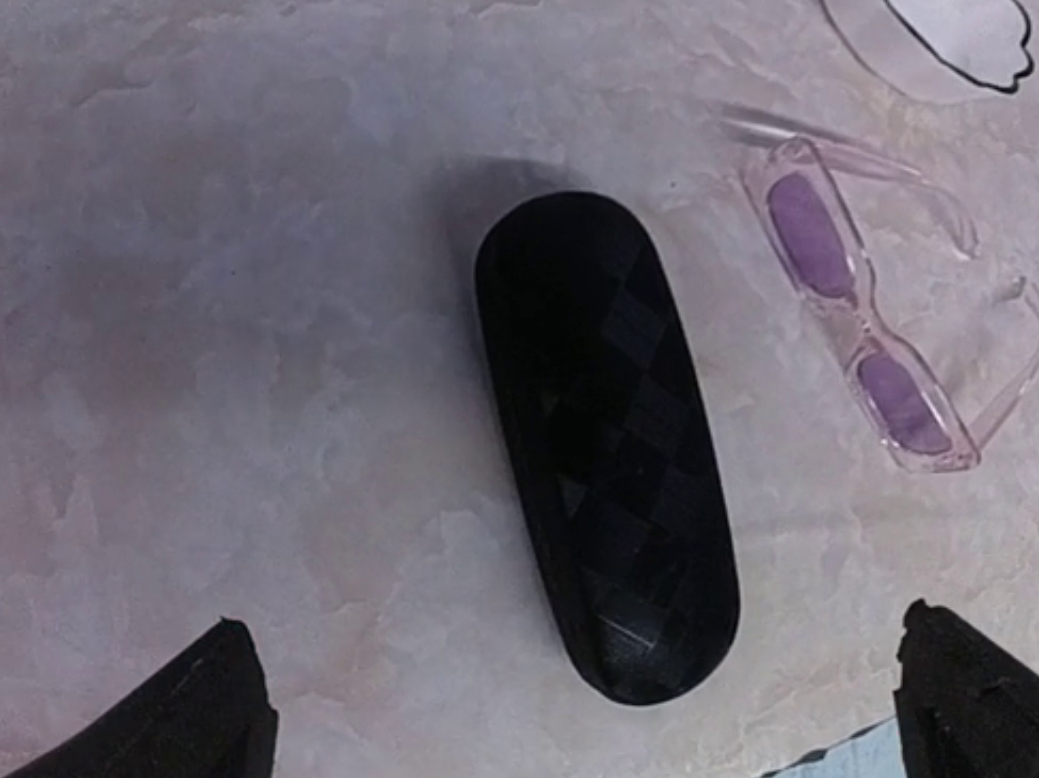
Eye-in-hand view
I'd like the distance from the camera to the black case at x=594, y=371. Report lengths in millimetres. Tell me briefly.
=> Around 216 millimetres.
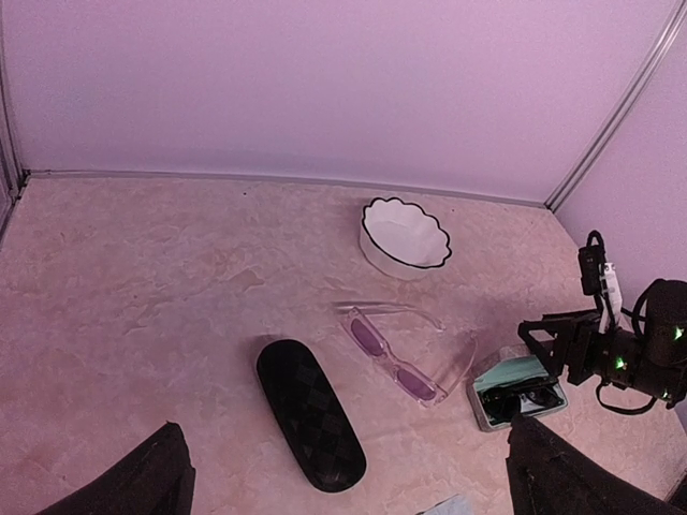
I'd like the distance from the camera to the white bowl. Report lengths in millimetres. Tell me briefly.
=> Around 578 millimetres.
